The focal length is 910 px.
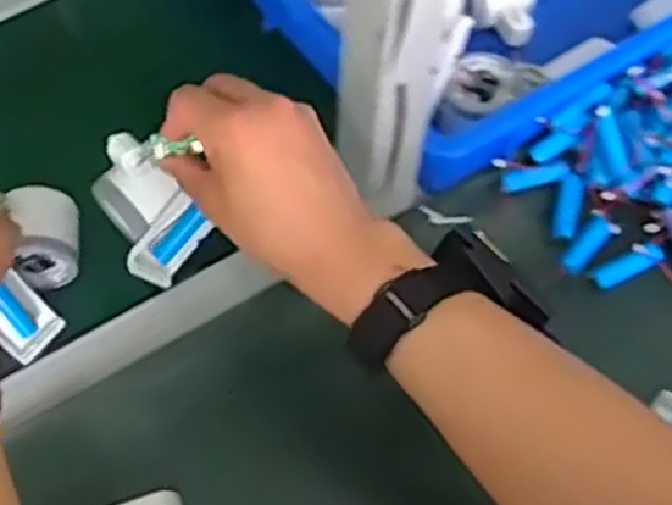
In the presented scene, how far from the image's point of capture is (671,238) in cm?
65.5

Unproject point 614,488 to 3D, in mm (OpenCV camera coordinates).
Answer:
(125, 107, 424)

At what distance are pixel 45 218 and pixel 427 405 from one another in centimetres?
30.8

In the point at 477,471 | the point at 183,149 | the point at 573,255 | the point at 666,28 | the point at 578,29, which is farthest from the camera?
the point at 578,29

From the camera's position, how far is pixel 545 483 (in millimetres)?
438

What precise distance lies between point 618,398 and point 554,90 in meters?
0.299

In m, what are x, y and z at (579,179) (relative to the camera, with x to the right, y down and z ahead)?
(0.175, -0.052, 0.680)

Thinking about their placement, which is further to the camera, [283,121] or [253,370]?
[253,370]

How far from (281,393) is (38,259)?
204 mm

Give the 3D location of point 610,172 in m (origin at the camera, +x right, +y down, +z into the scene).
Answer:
(0.195, -0.057, 0.674)

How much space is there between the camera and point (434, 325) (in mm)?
451

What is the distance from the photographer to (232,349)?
681 millimetres

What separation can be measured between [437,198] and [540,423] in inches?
10.31

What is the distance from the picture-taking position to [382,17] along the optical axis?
0.476 metres

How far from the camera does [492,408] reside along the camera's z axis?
0.447 metres

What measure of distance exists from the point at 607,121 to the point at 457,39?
12.6 centimetres

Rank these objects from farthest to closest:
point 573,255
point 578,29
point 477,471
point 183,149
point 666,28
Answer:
point 578,29
point 666,28
point 573,255
point 183,149
point 477,471

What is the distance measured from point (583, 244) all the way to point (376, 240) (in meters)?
0.240

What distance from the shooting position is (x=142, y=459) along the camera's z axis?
0.652 metres

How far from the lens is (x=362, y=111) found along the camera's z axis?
551mm

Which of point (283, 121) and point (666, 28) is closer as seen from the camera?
point (283, 121)

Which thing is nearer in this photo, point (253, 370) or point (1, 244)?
point (1, 244)

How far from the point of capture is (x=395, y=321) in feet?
1.491
